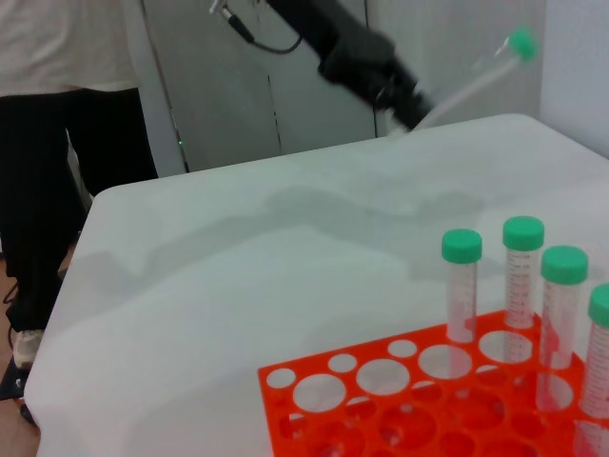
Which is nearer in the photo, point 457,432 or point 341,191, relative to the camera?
point 457,432

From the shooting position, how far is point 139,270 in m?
0.568

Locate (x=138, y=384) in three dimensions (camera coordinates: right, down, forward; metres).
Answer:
(-0.127, 0.113, 0.427)

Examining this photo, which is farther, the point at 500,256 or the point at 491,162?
the point at 491,162

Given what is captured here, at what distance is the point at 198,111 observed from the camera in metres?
2.122

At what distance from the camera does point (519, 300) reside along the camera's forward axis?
13.41 inches

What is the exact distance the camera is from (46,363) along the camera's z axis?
0.458 meters

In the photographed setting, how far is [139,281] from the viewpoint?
55.1 cm

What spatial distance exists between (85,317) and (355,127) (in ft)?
5.625

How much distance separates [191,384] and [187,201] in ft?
1.059

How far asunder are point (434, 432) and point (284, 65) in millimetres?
1848

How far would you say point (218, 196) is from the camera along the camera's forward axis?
0.705 metres

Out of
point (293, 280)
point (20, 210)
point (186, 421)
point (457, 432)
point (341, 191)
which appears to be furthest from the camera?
point (20, 210)

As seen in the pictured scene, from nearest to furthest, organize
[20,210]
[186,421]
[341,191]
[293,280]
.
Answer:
[186,421], [293,280], [341,191], [20,210]

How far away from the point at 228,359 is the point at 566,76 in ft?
1.997

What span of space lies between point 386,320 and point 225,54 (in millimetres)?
1719

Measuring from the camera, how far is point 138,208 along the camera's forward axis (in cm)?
69.9

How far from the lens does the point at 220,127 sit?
2151mm

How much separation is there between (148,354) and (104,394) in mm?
46

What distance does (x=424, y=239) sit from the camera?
0.570 m

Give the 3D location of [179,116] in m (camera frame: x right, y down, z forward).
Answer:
(-0.486, -0.419, 2.137)

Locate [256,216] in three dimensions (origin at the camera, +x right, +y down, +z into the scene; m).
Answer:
(-0.061, -0.015, 0.649)

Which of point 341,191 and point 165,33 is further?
point 165,33
